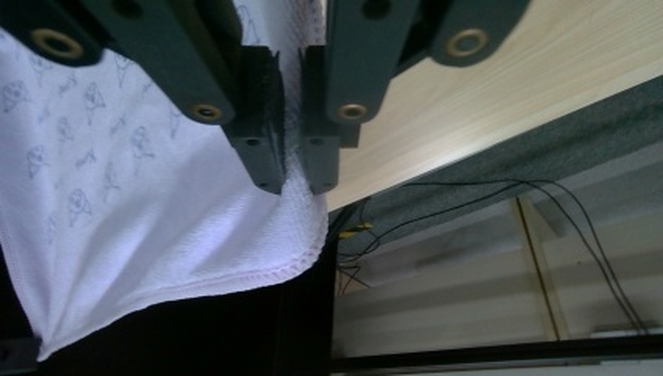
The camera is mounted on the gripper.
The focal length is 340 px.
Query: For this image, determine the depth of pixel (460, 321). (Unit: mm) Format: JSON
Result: {"estimate_mm": 1366}
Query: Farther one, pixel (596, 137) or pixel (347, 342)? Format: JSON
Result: {"estimate": "pixel (347, 342)"}
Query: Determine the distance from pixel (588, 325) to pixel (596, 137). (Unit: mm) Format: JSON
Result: {"estimate_mm": 630}
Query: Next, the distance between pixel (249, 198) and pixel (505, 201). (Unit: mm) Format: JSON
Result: {"estimate_mm": 1576}
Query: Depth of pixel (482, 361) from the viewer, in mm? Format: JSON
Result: {"estimate_mm": 897}
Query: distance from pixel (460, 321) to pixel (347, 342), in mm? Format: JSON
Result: {"estimate_mm": 617}
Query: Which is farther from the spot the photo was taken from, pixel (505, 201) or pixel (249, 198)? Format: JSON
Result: {"estimate": "pixel (505, 201)"}
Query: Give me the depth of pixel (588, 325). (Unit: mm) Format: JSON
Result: {"estimate_mm": 1063}
